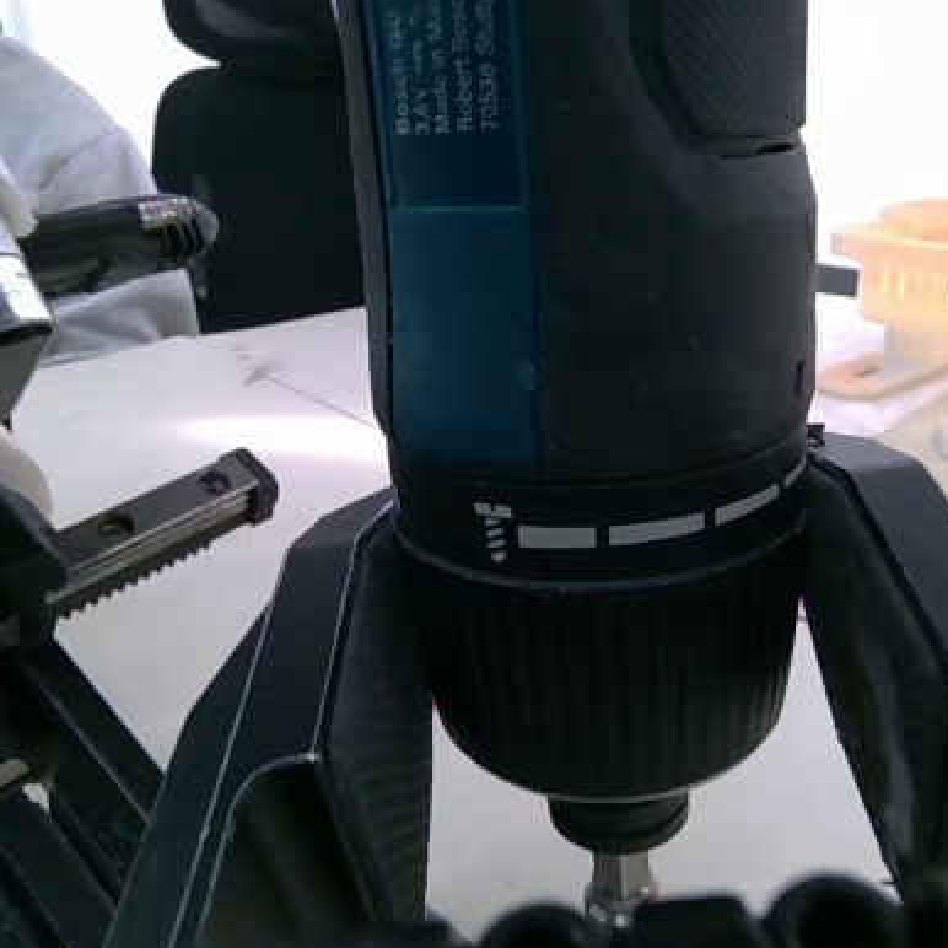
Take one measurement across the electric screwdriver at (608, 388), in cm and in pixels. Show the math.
True size: about 3.6 cm
Edges: (373, 393), (810, 384)
Size in pixels = sqrt((810 - 373)^2 + (393 - 384)^2) = 437 px
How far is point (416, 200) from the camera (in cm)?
7.1
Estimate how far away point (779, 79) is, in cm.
7.0
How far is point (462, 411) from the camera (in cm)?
7.4
